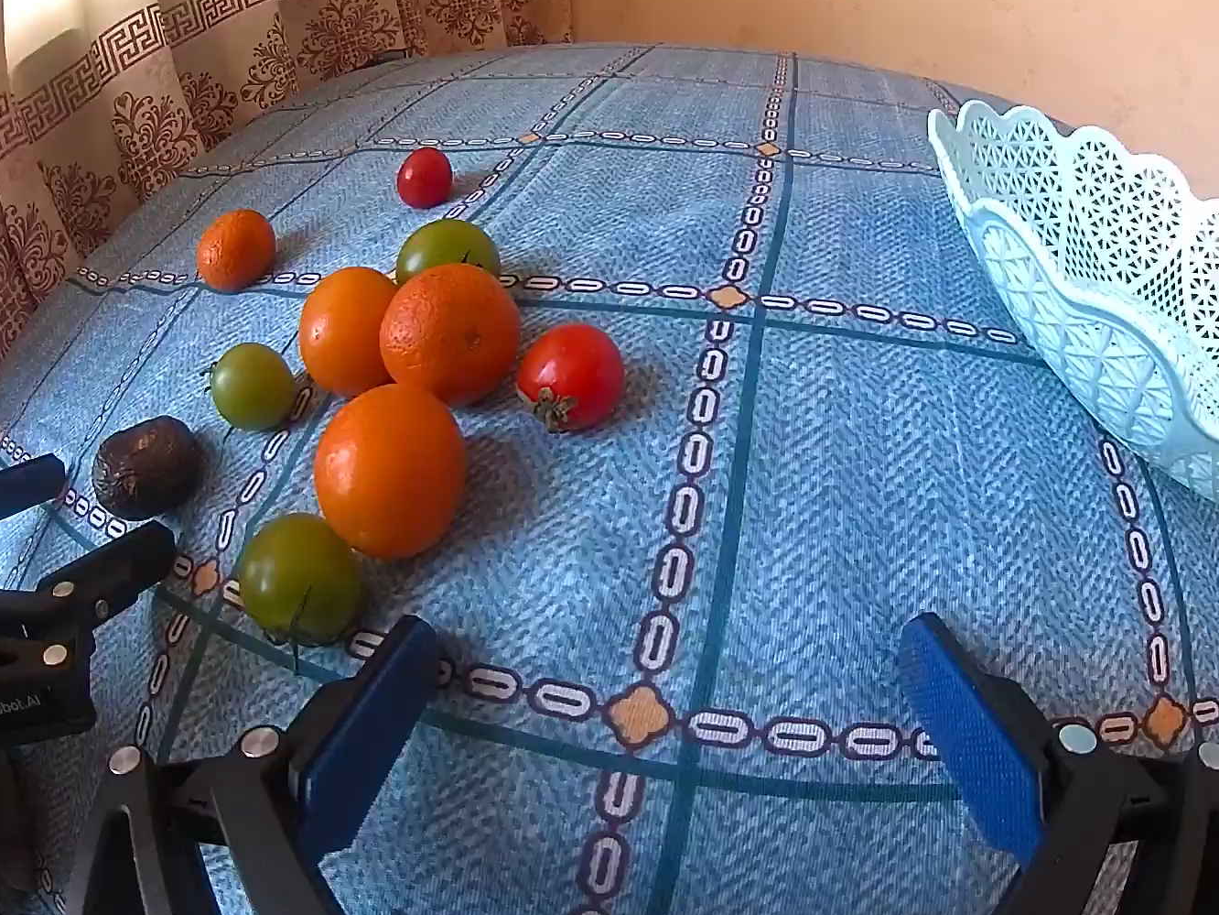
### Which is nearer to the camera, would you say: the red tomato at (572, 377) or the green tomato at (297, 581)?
green tomato

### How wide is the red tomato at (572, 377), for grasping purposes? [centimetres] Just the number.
2.6

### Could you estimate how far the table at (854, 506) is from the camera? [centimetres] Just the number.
13.1

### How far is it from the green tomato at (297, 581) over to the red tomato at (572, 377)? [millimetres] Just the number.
79

